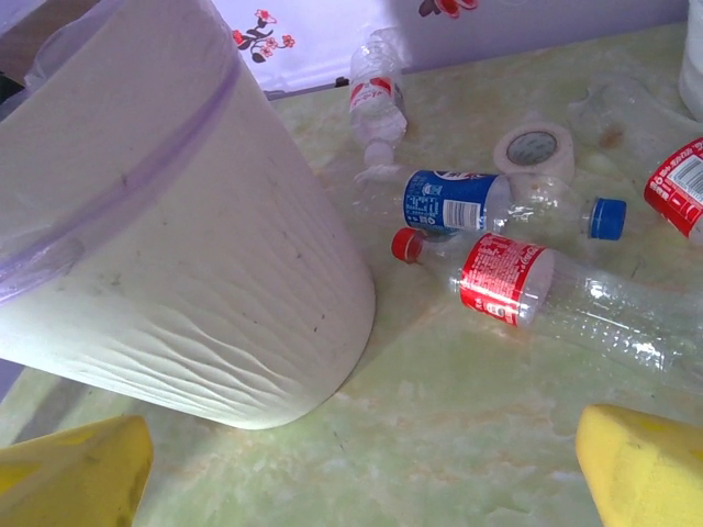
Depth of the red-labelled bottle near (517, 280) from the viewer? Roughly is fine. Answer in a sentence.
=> The red-labelled bottle near (517, 280) has a depth from the camera of 294mm.
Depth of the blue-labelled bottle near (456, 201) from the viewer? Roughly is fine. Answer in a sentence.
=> The blue-labelled bottle near (456, 201) has a depth from the camera of 359mm.
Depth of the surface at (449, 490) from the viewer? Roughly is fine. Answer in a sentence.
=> The surface at (449, 490) has a depth from the camera of 295mm.
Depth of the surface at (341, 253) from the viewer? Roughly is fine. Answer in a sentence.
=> The surface at (341, 253) has a depth from the camera of 340mm.
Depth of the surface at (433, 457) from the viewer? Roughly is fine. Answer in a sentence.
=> The surface at (433, 457) has a depth from the camera of 312mm.
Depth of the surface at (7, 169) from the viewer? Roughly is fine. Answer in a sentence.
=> The surface at (7, 169) has a depth from the camera of 155mm.
